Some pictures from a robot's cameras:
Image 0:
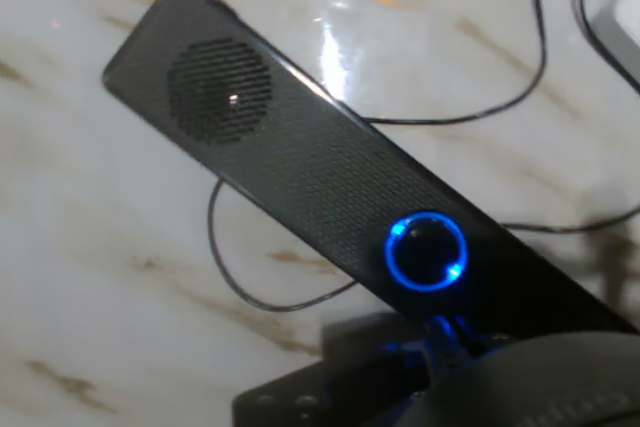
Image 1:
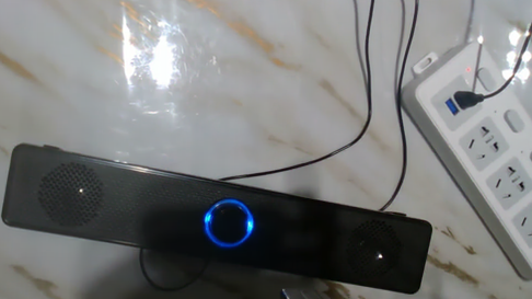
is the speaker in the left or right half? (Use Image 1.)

Left.

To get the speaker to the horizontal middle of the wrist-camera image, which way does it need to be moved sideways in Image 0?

Right.

